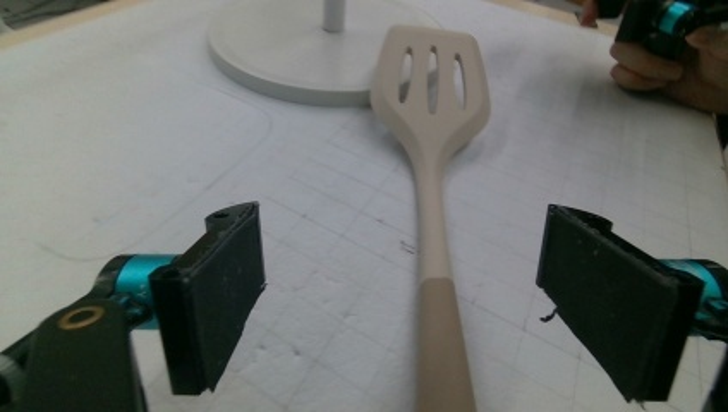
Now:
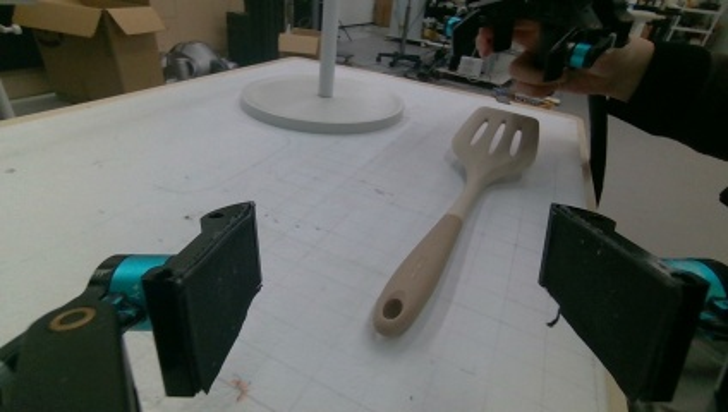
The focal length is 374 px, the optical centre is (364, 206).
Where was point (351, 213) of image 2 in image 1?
[356, 306]
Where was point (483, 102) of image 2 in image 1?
[564, 29]
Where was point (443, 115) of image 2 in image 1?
[507, 60]
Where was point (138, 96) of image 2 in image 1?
[60, 33]
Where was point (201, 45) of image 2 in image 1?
out of view
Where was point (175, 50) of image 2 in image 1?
out of view
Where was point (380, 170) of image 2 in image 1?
[409, 192]
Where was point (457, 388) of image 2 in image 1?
out of view
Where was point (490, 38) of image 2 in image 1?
out of view
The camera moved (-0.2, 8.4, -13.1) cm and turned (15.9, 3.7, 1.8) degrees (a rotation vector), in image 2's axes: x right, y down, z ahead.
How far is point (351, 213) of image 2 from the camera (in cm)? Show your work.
Match in image 1: (356, 306)
Lens distortion: small
Without the rotation = (356, 306) rotated by (-15.9, -3.7, -1.8) degrees = (334, 431)
Disparity in y = 431 - 213 = 218 px
Pixels from centre = 431 - 206 = 225 px
Depth = (focal length * move down - pixels from centre * move ahead) / disparity = (374 * 8.4 - 225 * (-13.1)) / 218 = (3141.6 - (-2947.5)) / 218 = 6089.1 / 218 = 27.9 cm
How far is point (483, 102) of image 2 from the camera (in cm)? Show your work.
Match in image 1: (564, 29)
Lens distortion: small
Without the rotation = (564, 29) rotated by (-15.9, -3.7, -1.8) degrees = (515, 142)
Disparity in y = 142 - 102 = 40 px
Pixels from centre = 142 - 206 = -64 px
Depth = (focal length * move down - pixels from centre * move ahead) / disparity = (374 * 8.4 - (-64) * (-13.1)) / 40 = (3141.6 - 838.4) / 40 = 2303.2 / 40 = 57.6 cm
